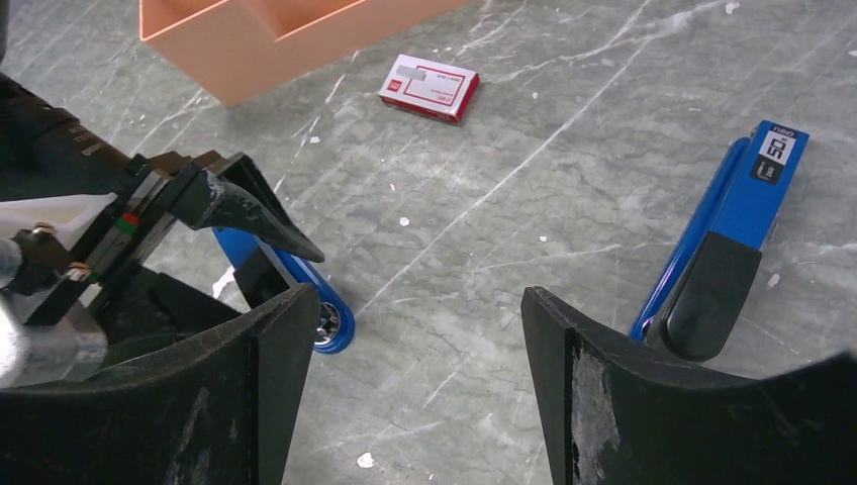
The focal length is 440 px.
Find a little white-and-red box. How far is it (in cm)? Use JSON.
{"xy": [430, 88], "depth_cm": 33.1}
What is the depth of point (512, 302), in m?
0.279
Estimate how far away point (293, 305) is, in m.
0.125
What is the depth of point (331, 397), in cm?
29.4
